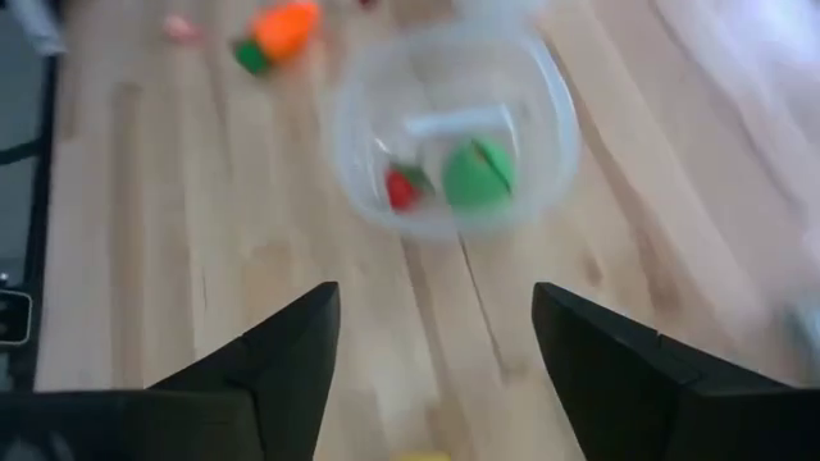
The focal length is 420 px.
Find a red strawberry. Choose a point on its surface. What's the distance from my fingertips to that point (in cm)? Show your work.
Where the fingertips would meet: pixel (447, 300), depth ≈ 10.9 cm
Red strawberry: pixel (402, 192), depth ≈ 33.4 cm
Forward = object depth − fingertip depth = 33.4 − 10.9 = 22.5 cm
Right of the fingertips ≈ -1.4 cm
Down from the fingertips ≈ -4.8 cm
Straight-line distance = √(forward² + right² + down²) = √(22.5² + (-1.4)² + (-4.8)²) = 23.0 cm
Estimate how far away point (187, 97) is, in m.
0.412
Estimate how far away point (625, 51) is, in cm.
34.9
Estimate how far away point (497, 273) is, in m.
0.304
